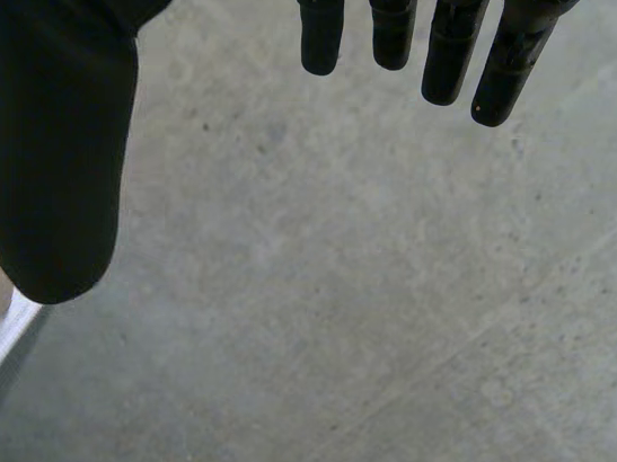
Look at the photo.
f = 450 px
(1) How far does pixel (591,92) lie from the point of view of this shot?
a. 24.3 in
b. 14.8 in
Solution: a. 24.3 in
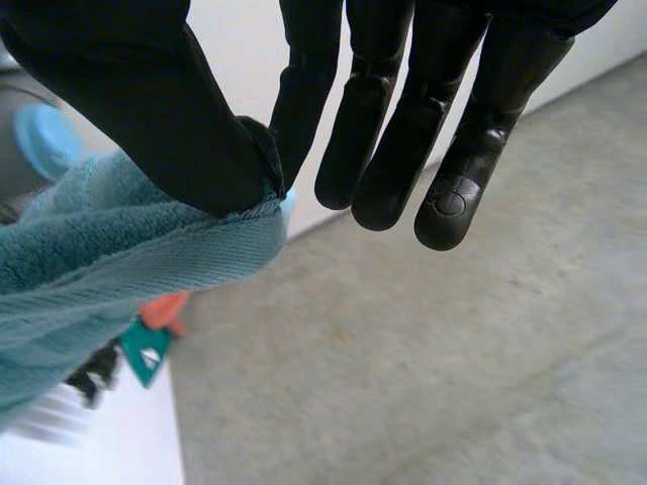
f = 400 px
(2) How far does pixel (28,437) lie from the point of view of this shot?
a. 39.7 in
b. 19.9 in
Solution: b. 19.9 in
